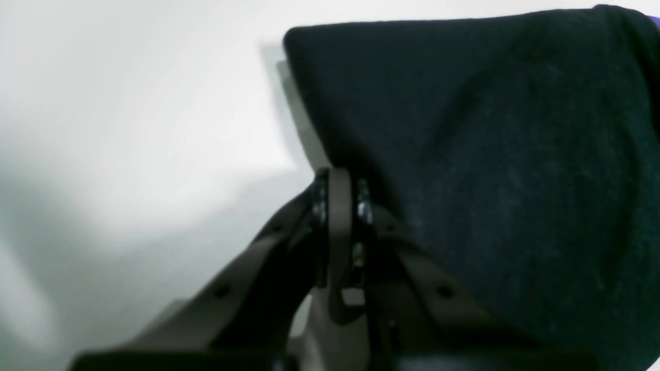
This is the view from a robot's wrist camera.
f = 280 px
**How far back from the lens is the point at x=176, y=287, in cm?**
Approximately 10.9 centimetres.

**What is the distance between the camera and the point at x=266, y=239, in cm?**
Approximately 8.1 centimetres.

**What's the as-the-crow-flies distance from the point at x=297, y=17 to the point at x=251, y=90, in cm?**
Approximately 4.2 centimetres.

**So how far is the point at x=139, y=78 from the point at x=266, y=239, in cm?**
Approximately 9.3 centimetres.

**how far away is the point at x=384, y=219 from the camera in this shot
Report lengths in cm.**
Approximately 9.3 centimetres.

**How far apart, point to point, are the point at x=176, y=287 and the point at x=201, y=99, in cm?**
Approximately 7.7 centimetres.

